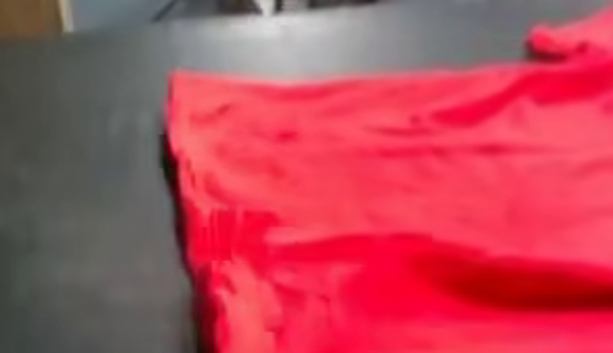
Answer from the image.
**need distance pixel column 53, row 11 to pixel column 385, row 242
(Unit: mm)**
About 911 millimeters, straight-line.

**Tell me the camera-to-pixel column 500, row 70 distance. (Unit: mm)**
I'd say 542 millimeters.

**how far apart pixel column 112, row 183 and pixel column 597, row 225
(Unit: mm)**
I get 266 millimeters.

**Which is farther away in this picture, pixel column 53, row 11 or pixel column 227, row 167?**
Farther: pixel column 53, row 11

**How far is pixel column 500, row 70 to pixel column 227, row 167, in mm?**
About 231 millimeters, straight-line.

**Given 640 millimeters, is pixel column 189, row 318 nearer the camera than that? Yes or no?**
yes

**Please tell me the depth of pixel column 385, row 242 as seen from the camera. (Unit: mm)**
Roughly 340 millimeters.

